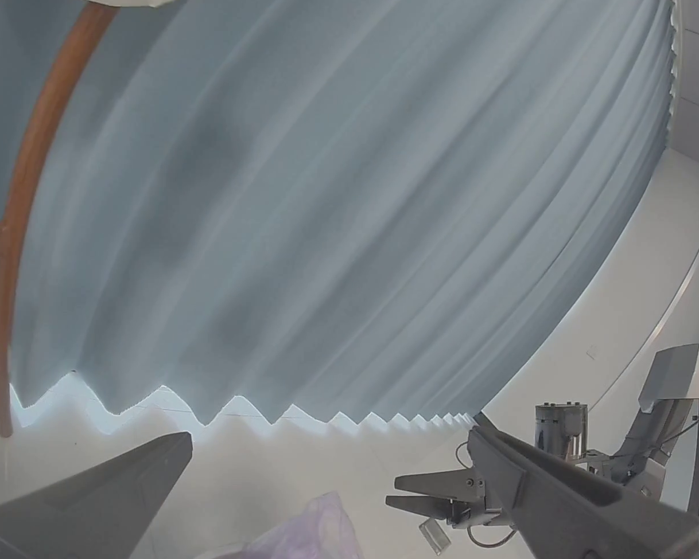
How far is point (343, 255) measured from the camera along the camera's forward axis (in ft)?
1.671

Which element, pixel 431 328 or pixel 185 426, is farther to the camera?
pixel 431 328

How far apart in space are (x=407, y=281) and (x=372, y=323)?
5.79 inches

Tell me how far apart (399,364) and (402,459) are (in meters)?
0.429

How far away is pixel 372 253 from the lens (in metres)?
0.655

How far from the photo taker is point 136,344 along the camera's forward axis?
405 millimetres

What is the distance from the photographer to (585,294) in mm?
1755

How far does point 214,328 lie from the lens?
0.545 m

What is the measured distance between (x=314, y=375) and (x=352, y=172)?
0.487 m

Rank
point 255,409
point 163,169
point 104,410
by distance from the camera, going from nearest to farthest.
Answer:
point 163,169 < point 104,410 < point 255,409

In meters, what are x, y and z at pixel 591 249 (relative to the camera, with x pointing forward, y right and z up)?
(1.343, 1.285, 0.164)

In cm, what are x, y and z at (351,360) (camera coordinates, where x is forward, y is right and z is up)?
(80.0, 0.7, -22.0)

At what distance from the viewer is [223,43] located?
285 mm

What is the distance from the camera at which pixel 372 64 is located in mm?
389

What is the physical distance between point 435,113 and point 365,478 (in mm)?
980

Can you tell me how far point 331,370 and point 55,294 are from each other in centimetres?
64.9

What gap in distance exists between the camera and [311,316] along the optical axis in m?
0.689

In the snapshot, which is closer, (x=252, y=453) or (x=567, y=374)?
(x=252, y=453)

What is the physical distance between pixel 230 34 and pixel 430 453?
149.8 centimetres

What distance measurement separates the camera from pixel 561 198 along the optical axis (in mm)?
867

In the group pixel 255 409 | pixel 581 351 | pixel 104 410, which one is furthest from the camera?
pixel 581 351

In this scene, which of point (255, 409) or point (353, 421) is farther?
point (353, 421)

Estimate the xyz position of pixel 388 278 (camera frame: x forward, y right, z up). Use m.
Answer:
(0.670, 0.087, 0.003)
